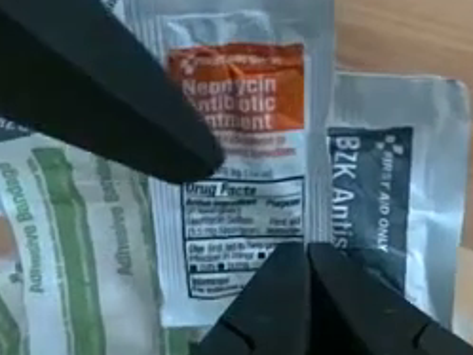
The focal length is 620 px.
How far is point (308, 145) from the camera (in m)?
0.10
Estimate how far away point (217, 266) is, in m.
0.10
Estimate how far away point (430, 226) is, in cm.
10.0
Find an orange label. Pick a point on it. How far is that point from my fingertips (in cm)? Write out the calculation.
Where the fingertips would meet: pixel (315, 264), depth ≈ 10.9 cm
Orange label: pixel (236, 76), depth ≈ 9.4 cm
Ahead = object depth − fingertip depth = 9.4 − 10.9 = -1.5 cm
Right of the fingertips ≈ -1.3 cm
Down from the fingertips ≈ -3.1 cm
Total distance = √(ahead² + right² + down²) = √((-1.5)² + (-1.3)² + (-3.1)²) = 3.7 cm
